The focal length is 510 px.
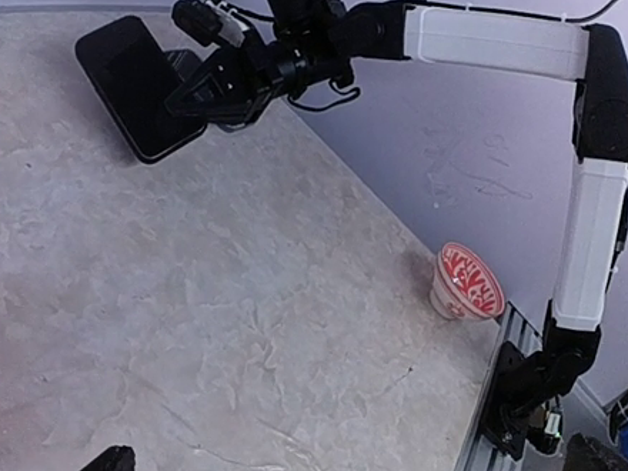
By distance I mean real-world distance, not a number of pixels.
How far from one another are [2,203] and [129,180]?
0.130m

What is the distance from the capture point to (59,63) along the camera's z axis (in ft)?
1.599

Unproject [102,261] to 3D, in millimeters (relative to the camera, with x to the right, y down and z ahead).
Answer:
(-167, 21, 374)

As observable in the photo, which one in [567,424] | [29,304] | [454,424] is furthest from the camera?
[567,424]

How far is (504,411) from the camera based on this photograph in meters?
0.540

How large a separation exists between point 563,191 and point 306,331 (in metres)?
0.465

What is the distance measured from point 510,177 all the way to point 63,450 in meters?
0.676

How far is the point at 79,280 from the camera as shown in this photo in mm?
350

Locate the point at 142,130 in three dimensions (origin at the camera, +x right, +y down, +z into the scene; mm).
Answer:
(-157, -94, 435)

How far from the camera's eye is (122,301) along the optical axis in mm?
363

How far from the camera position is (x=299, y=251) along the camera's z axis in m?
0.539

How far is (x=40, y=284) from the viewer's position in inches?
12.87

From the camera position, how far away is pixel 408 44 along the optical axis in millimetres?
457

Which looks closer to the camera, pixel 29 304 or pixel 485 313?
pixel 29 304

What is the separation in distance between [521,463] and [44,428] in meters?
0.499

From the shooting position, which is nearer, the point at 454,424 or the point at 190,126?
the point at 190,126

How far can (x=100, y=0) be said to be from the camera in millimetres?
633

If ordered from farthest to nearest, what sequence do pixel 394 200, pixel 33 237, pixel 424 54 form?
pixel 394 200, pixel 424 54, pixel 33 237

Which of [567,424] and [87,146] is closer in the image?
[87,146]

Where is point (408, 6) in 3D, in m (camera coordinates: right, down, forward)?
(0.090, -0.221, 0.447)

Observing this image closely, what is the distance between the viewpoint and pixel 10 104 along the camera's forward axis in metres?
0.407

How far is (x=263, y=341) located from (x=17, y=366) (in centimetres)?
20.7

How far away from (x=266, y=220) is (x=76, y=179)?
206 millimetres
